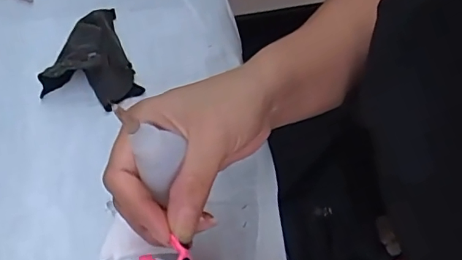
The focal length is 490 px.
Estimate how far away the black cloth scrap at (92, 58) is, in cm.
38.8
